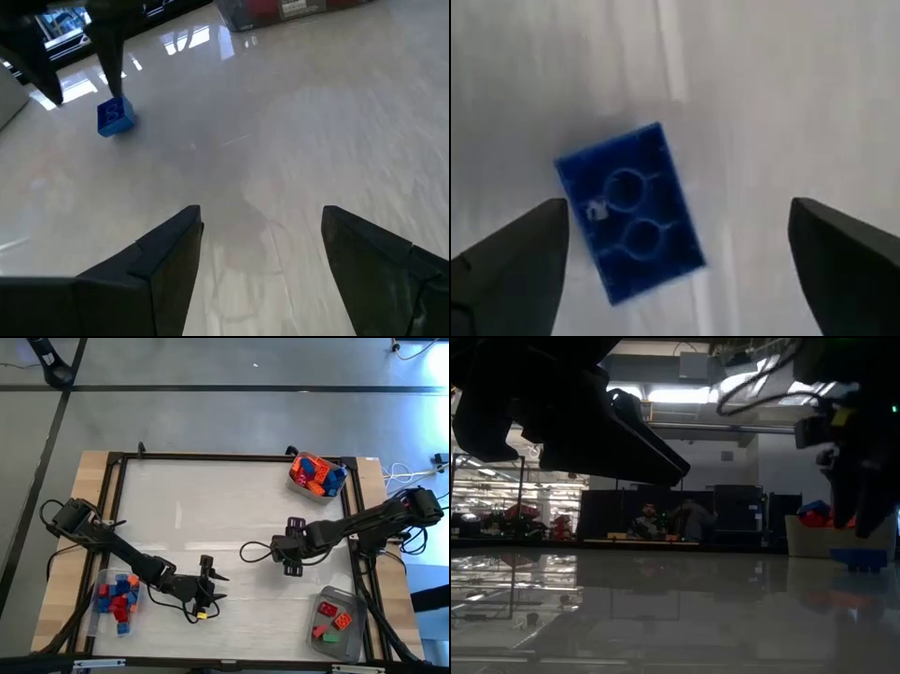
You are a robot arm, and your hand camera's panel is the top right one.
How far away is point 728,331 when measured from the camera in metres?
0.184

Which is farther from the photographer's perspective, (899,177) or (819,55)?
(899,177)

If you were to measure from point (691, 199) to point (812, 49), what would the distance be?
0.233 feet

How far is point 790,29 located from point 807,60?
0.013 metres

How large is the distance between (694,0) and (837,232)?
0.096m

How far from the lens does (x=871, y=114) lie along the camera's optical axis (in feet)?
0.600

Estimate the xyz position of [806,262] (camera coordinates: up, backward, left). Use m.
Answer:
(-0.021, -0.104, -0.029)

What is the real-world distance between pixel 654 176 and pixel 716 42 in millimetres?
54

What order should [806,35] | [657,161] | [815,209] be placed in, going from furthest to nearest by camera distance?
[806,35], [657,161], [815,209]

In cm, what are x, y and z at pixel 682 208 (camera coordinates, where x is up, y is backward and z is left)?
(-1.2, -14.2, -0.2)

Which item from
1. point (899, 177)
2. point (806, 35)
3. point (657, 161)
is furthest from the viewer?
point (899, 177)

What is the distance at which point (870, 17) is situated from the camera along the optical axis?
0.174 metres

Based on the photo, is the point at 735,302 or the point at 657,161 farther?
the point at 735,302

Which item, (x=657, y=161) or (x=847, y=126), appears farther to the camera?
(x=847, y=126)

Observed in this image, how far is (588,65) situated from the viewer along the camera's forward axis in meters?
0.146

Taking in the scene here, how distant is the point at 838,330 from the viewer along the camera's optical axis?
0.092 metres

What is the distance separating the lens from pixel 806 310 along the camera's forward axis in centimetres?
19.3

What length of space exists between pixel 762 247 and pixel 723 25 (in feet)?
0.281

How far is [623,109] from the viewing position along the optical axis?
0.500 ft

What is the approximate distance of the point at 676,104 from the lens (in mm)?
158

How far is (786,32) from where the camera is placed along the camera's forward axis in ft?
0.540

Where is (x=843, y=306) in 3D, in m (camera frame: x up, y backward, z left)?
(-0.026, -0.090, -0.032)

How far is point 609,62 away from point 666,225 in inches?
2.24
